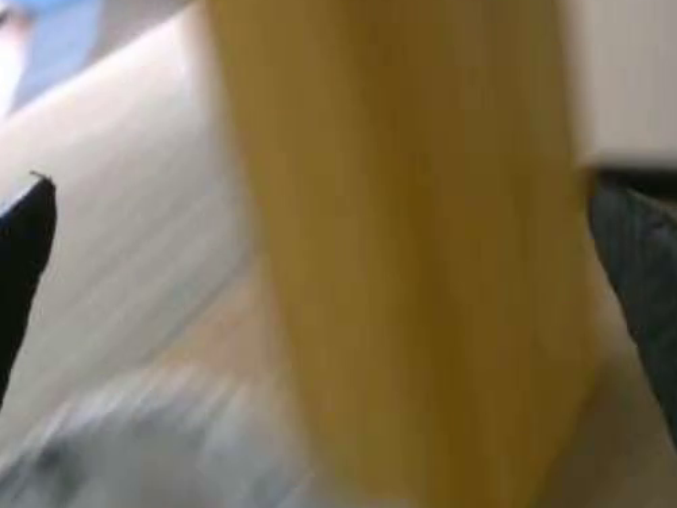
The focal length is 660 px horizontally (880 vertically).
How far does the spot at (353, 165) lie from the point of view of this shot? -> 17.4 inches
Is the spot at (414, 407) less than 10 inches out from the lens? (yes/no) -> No
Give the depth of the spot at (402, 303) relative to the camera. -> 20.0 inches
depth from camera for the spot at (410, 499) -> 21.7 inches
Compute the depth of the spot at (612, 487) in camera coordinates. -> 23.8 inches
